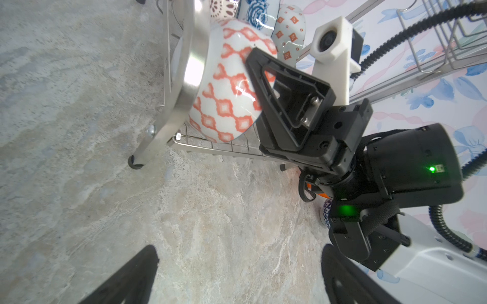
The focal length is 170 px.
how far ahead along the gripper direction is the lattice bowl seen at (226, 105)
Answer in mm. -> 73
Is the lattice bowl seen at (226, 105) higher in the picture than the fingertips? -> yes
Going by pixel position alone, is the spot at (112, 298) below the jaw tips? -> yes
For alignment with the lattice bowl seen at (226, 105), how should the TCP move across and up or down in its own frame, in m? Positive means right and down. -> (-0.011, -0.060)
